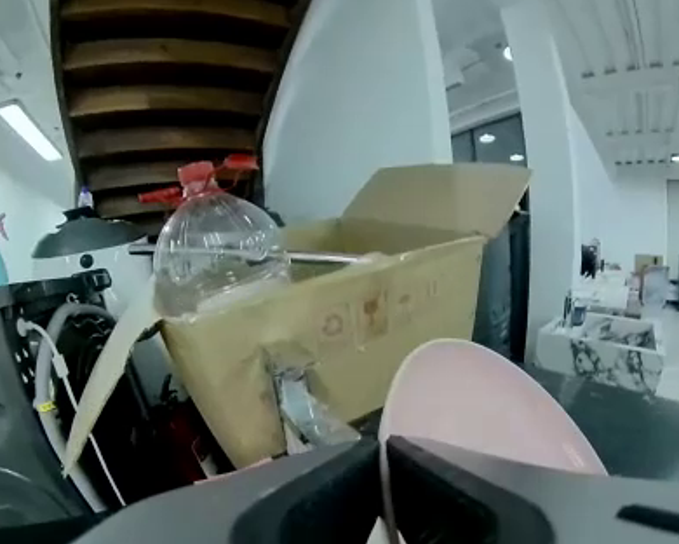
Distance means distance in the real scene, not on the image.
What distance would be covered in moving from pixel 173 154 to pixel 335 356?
1.932 meters

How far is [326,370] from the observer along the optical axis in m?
0.353

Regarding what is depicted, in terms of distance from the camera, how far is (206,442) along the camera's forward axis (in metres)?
0.731

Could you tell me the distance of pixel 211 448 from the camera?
726 mm

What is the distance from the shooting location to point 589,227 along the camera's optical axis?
12.908 ft

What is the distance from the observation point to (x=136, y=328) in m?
0.276

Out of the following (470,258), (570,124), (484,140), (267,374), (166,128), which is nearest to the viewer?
(267,374)

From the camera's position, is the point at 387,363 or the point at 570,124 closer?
the point at 387,363

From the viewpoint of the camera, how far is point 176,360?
300mm

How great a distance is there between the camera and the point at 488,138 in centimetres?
484.0

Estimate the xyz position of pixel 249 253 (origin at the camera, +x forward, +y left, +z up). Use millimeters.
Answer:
(438, 150, 32)

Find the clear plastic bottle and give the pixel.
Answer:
[215,246]

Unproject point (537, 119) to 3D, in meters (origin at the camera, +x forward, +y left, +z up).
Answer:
(1.110, -1.032, 0.870)

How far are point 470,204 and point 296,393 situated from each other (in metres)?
0.552

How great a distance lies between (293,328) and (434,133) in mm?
778

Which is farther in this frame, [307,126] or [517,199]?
[307,126]

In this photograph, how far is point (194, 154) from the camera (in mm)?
1704

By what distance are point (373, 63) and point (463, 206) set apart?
814 mm

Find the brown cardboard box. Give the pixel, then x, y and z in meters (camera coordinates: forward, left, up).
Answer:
(335, 323), at (0.347, 0.006, -0.069)
